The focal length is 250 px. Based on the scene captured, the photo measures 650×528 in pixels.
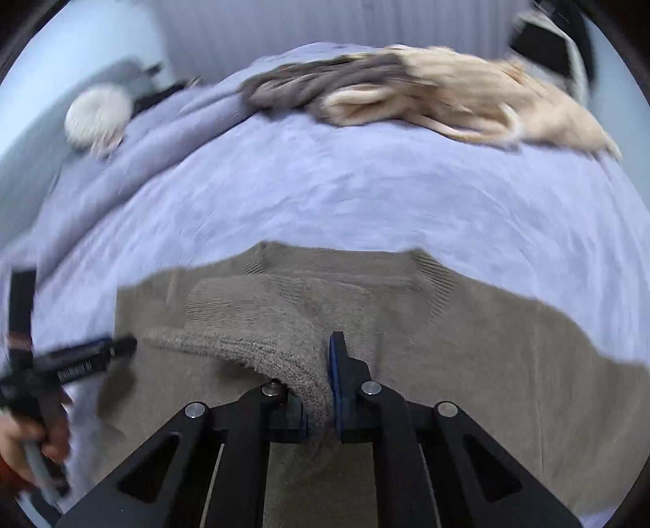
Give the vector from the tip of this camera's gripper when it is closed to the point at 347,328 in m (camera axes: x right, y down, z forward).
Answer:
(0.017, -0.001, 0.026)

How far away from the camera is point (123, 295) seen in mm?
224

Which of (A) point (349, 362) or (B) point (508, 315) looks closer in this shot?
(A) point (349, 362)

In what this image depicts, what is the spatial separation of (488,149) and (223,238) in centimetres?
34.4

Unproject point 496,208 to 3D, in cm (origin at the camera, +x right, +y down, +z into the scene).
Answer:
(17.1, -6.3, 18.9)

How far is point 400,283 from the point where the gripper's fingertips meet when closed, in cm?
7.4

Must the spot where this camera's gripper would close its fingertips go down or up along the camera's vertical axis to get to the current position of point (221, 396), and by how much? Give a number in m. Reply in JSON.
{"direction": "down", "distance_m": 0.052}

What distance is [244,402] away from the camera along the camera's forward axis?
0.07 metres

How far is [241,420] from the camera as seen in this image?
6.2 centimetres

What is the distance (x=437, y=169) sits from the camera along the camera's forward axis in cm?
22.0

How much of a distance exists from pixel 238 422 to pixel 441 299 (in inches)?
5.89

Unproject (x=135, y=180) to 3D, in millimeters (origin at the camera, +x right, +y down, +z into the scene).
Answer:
(-363, -183, 367)

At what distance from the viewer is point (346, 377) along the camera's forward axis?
0.284 feet

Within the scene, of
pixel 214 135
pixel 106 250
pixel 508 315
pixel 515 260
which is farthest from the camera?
pixel 214 135

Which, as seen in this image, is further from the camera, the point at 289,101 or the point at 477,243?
the point at 289,101

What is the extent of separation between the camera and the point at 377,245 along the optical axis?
195 millimetres

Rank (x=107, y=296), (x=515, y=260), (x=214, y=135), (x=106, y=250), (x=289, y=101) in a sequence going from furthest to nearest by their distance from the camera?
(x=214, y=135)
(x=289, y=101)
(x=106, y=250)
(x=107, y=296)
(x=515, y=260)

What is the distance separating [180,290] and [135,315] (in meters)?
0.07

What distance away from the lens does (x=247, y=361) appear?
95 mm

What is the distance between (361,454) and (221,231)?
23.9cm

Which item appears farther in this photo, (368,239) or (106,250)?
(106,250)

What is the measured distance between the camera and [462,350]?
140 millimetres

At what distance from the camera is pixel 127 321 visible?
206 millimetres

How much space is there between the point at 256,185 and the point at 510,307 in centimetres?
28.7

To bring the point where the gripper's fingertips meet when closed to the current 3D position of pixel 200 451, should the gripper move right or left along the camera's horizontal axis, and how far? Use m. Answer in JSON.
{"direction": "left", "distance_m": 0.035}

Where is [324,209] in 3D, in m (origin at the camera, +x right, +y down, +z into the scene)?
(0.005, -0.060, 0.226)
